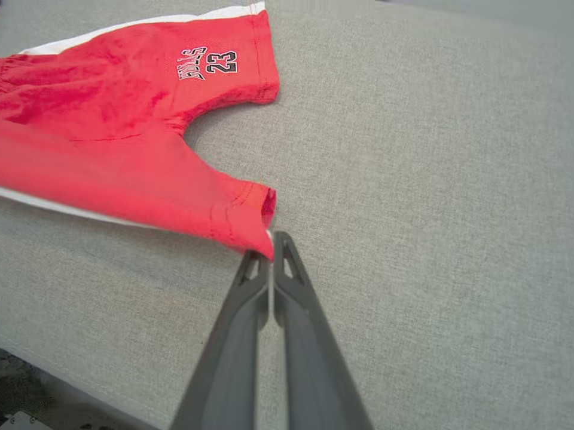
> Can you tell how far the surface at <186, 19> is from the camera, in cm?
32.4 cm.
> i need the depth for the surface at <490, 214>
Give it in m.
0.253 m.
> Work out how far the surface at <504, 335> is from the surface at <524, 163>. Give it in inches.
5.9 in.
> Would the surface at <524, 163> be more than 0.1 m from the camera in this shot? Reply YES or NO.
YES.
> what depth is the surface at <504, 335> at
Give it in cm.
22.4 cm.
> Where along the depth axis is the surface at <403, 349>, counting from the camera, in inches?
8.7 in.
